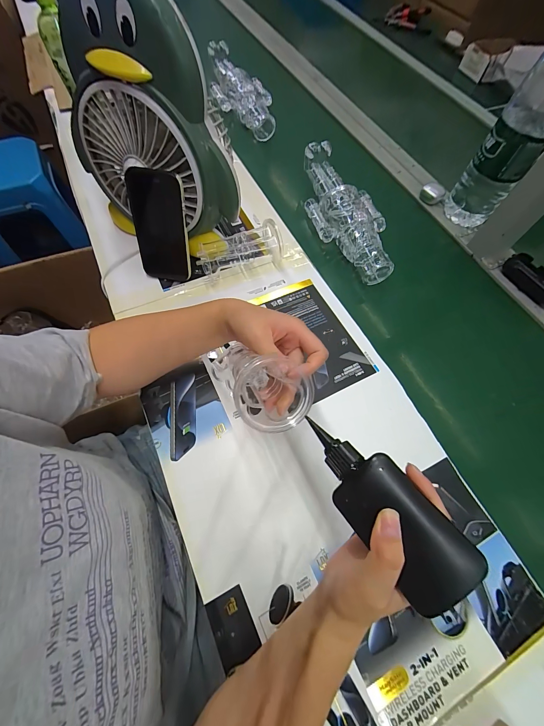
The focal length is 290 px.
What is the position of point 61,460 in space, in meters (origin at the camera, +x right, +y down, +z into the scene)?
(-0.173, 0.080, 0.235)

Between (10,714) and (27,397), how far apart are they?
7.94 inches

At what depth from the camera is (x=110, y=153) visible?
400mm

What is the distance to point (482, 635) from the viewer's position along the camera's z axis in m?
0.30

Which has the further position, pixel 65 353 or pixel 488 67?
pixel 488 67

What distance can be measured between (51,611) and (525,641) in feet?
1.48

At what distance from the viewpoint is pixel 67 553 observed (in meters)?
0.22

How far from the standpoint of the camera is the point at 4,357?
238mm

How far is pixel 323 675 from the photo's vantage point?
22.1cm

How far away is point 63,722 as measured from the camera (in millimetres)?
169

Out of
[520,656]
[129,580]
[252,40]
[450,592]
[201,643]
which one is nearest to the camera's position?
[450,592]

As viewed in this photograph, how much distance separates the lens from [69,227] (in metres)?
1.05

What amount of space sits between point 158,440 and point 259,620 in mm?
224

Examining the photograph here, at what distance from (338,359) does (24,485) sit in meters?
0.36

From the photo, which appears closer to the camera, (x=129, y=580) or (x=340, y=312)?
(x=129, y=580)

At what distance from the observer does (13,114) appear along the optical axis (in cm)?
107.3

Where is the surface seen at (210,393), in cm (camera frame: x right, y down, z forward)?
(-8.5, 4.3, 39.5)

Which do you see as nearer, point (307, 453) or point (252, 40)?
point (307, 453)

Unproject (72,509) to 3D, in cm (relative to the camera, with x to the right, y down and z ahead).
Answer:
(-16.1, 11.8, 23.0)

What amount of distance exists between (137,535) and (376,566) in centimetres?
22.3

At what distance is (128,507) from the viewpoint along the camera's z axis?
280mm

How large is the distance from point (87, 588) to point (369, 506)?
223 millimetres

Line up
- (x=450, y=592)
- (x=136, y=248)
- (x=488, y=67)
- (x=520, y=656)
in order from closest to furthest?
1. (x=450, y=592)
2. (x=520, y=656)
3. (x=136, y=248)
4. (x=488, y=67)
